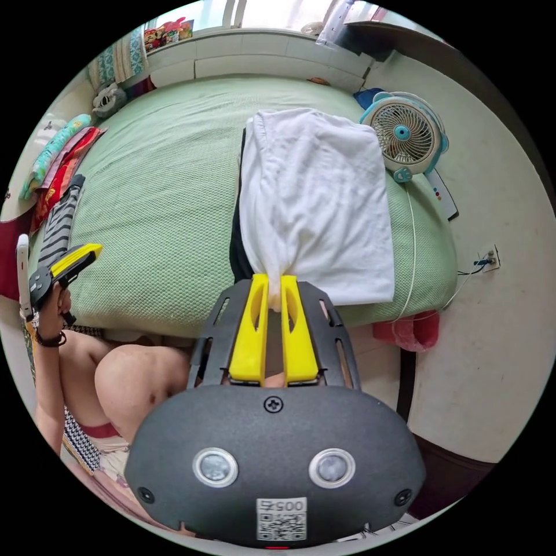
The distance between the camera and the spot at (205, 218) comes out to 280 mm.
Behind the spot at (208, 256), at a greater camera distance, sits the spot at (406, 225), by 80 mm.
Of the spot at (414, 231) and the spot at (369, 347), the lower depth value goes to the spot at (414, 231).
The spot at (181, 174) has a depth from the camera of 290 mm.
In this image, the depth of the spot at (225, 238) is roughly 276 mm.
